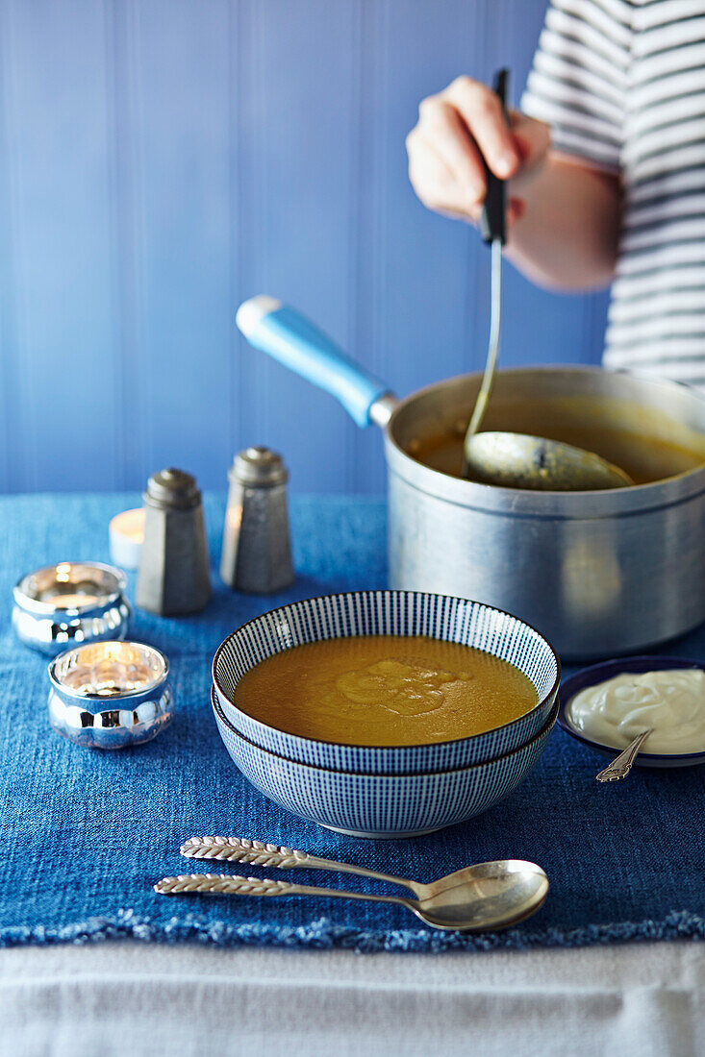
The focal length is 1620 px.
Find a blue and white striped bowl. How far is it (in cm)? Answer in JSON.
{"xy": [388, 623], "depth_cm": 80.3}
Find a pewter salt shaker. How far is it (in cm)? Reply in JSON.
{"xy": [257, 525], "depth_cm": 96.1}
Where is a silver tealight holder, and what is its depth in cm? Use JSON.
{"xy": [109, 695], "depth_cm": 79.0}
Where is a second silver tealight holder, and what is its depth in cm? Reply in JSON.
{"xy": [70, 605], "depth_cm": 88.0}
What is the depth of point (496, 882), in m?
0.701
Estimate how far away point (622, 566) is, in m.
0.835
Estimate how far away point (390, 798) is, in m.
0.682
